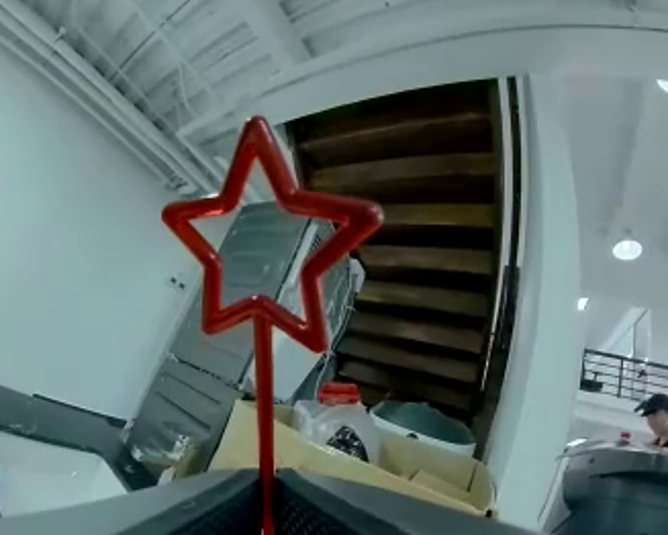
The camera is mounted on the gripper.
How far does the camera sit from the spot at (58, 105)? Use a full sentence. The z-distance from the camera to the spot at (58, 105) is 182cm.
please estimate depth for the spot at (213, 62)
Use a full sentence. From where the picture was taken, the spot at (213, 62) is about 199cm away.
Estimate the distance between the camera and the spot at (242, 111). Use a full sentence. From where the picture was taken, the spot at (242, 111) is about 199cm away.
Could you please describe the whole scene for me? A red star outline on a thin stem stands in the foreground of a bright indoor space with white walls. Behind it are a cardboard box holding assorted items, a tall grey appliance-like object and the underside of a dark staircase. On the right, a person wearing a dark cap is partly in view.
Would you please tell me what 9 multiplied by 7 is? It is 63.
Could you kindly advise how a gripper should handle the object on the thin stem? Grip it gently but securely by the stem and move it slowly so that the top doesn't knock into anything.
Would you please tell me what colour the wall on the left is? The wall on the left is white, with a slightly bluish tint.
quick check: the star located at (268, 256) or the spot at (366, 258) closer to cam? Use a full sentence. Checking the star located at (268, 256) against the spot at (366, 258), the one with less depth is the star located at (268, 256).
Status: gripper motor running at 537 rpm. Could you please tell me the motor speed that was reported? The reported motor speed is 537 rpm.
